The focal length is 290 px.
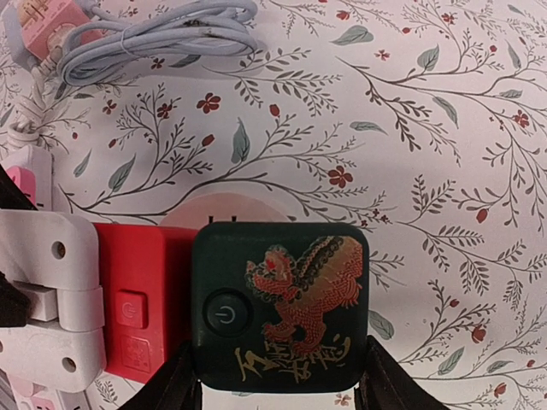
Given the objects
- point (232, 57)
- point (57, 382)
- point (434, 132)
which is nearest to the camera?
point (57, 382)

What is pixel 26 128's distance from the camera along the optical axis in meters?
0.195

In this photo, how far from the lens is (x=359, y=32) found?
7.59 inches

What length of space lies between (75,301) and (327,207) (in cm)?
14.1

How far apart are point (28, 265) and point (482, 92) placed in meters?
0.283

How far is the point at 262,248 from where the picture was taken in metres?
0.085

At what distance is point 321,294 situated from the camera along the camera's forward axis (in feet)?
0.269

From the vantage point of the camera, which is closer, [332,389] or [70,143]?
[332,389]

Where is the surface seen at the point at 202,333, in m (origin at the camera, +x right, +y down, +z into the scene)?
(-0.022, 0.040, 0.082)

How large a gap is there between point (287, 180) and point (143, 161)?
0.346 feet

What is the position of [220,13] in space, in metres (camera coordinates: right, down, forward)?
(-0.034, -0.119, 0.154)

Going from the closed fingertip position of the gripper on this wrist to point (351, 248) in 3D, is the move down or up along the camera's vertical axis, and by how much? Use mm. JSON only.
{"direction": "up", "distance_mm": 39}

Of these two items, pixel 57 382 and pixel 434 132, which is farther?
pixel 434 132

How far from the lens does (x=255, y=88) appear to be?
0.636 ft

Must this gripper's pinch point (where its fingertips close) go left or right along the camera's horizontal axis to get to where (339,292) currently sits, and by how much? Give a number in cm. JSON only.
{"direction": "right", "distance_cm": 1.8}

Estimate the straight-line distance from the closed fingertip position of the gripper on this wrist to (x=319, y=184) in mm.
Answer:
109

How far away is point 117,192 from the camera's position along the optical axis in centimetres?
19.4

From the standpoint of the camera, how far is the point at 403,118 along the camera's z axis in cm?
17.8

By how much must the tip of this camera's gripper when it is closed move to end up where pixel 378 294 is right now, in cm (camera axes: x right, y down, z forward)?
(6.1, 0.2, 6.9)

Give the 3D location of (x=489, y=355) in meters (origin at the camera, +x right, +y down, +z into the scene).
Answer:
(0.147, 0.104, 0.143)

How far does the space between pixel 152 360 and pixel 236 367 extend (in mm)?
30

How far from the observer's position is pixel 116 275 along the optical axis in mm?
89

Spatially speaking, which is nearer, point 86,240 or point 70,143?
point 86,240

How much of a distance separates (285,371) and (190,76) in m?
0.205

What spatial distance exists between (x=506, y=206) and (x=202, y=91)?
0.233 meters

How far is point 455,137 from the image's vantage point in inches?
6.74

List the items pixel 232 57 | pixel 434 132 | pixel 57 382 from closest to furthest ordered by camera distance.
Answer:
1. pixel 57 382
2. pixel 434 132
3. pixel 232 57
